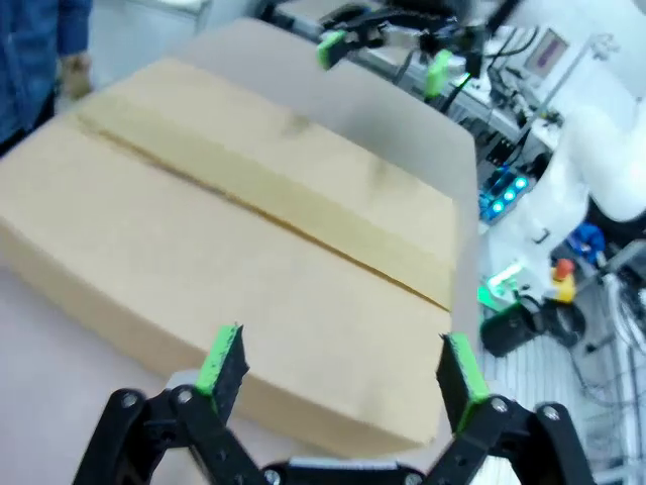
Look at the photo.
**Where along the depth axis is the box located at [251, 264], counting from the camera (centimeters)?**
22.7 cm

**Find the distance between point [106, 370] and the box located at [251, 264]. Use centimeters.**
14.8 cm

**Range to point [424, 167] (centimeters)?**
57.9 cm

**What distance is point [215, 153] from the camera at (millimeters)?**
271 mm

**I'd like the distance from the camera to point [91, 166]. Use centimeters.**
21.8 cm

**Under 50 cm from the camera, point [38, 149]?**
yes

